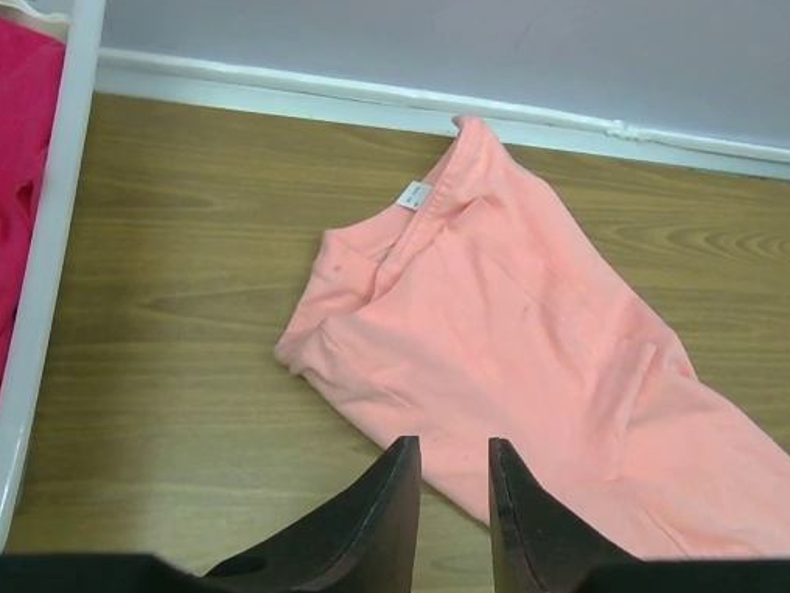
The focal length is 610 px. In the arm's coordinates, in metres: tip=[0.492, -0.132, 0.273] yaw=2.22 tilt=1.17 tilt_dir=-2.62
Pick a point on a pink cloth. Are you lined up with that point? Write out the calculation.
Pink cloth: at (459, 321)
Spot straight below the gripper: (360, 511)
Error right in the image ≈ 0.060 m
Error up in the image ≈ 0.127 m
Image right, in the arm's axes = (cos(yaw), sin(yaw)) = (cos(2.22), sin(2.22)) = (-0.605, 0.797)
Image up, in the arm's axes = (-sin(yaw), cos(yaw)) = (-0.797, -0.605)
Move = error right × image right + error up × image up = 0.060 × (-0.605, 0.797) + 0.127 × (-0.797, -0.605) = (-0.138, -0.029) m
New position = tip + move = (0.492, -0.132) + (-0.138, -0.029) = (0.354, -0.161) m
Length of the move = √((-0.138)² + (-0.029)²) = 0.141 m
Lined up (within 0.02 m)? 0.141 ≥ 0.02, so no
